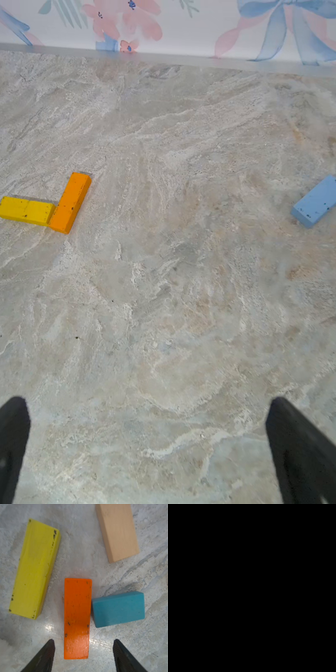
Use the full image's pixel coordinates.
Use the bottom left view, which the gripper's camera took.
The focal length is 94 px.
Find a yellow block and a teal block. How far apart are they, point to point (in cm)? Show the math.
Yellow block: at (34, 569), depth ~ 9.2 cm
Teal block: at (118, 609), depth ~ 10.4 cm
Difference across the image ~ 9.5 cm
Depth difference = 10.4 - 9.2 = 1.2 cm
Straight-line distance = sqrt(difference across the image**2 + depth difference**2) = sqrt(9.5**2 + 1.2**2) = 9.6 cm
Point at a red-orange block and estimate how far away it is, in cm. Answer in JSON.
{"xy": [77, 617], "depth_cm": 10.3}
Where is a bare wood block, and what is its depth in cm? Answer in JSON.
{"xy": [118, 531], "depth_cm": 9.2}
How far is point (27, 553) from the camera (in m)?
0.089
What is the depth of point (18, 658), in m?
0.120
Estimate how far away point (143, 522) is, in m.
0.106
